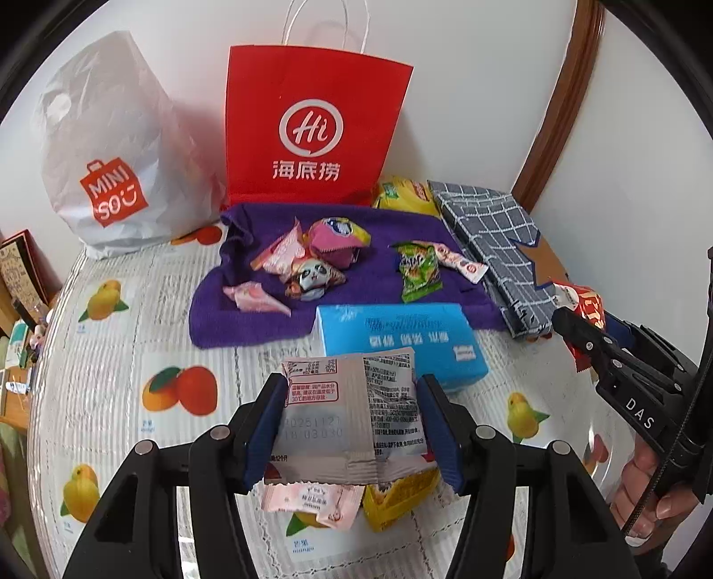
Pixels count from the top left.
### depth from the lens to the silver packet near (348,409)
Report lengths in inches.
3.6 in.

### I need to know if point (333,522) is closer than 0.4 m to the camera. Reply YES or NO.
YES.

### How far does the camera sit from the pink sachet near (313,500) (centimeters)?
17.0 cm.

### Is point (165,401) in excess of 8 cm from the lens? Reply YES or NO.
YES.

